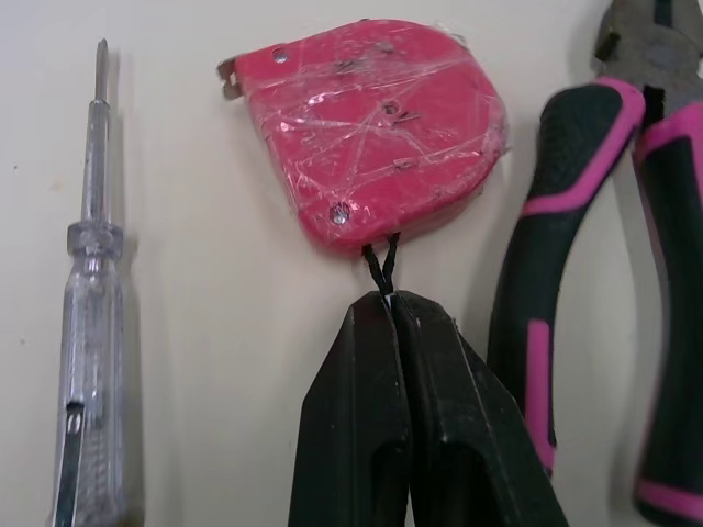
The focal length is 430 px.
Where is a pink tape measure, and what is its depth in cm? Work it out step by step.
Location: (374, 132)
Endpoints: (274, 165), (490, 82)
Apparent size = √((490 - 274)² + (165 - 82)²) = 231 px
Actual size ≈ 5.9 cm
Distance from the camera = focal length · actual size / apparent size = 430 · 5.9 / 231 = 11.0 cm
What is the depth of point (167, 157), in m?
0.12
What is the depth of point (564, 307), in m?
0.10
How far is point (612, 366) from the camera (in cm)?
9.9
